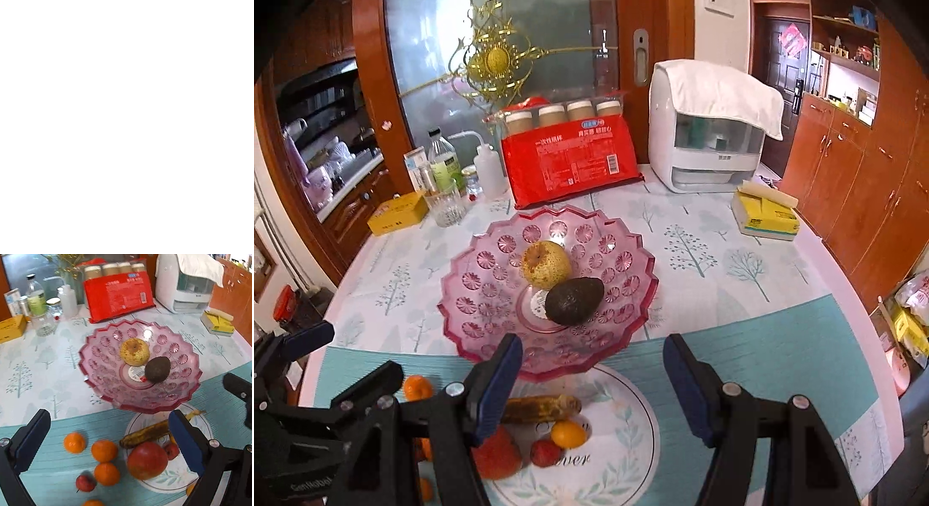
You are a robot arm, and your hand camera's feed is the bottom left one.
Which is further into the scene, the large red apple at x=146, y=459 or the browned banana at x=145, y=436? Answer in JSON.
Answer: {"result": "browned banana"}
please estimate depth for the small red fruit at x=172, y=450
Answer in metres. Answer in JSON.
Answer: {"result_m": 0.221}
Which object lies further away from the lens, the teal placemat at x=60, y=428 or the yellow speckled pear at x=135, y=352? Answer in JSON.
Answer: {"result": "yellow speckled pear"}
